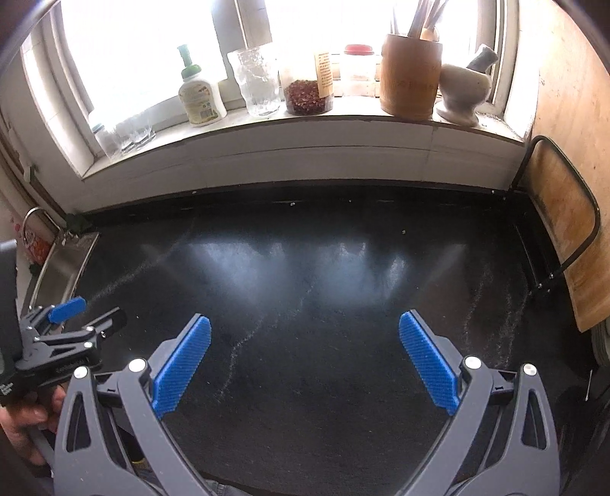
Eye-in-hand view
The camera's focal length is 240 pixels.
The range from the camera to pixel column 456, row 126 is 29.0 centimeters.
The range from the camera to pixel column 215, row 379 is 29.1 centimeters.
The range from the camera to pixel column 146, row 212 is 52.1 centimeters.
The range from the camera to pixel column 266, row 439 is 23.7 centimeters.
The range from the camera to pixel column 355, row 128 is 33.3 centimeters.
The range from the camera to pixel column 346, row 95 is 33.8 centimeters.
